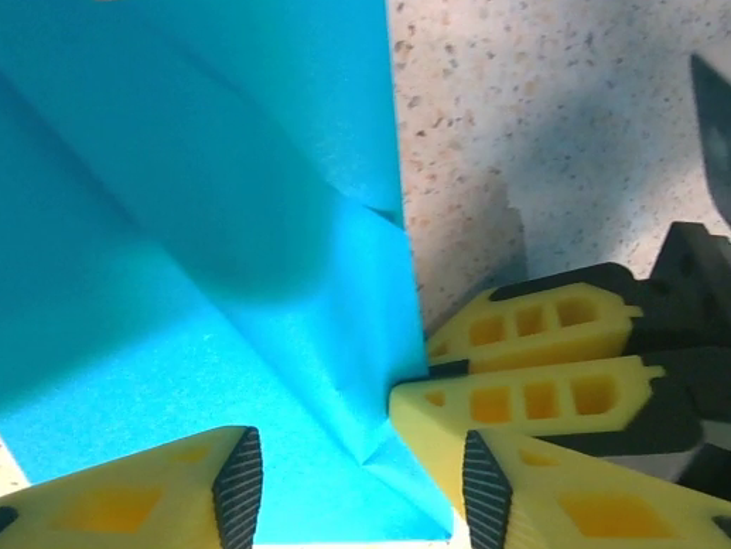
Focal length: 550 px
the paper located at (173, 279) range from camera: 10.4 centimeters
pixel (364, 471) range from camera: 16.1 centimeters
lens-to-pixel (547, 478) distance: 7.1 centimeters
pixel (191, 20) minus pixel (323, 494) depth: -6.6 centimeters
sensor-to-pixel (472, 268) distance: 16.3 centimeters
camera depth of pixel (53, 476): 10.5 centimeters
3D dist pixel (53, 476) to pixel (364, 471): 8.4 centimeters
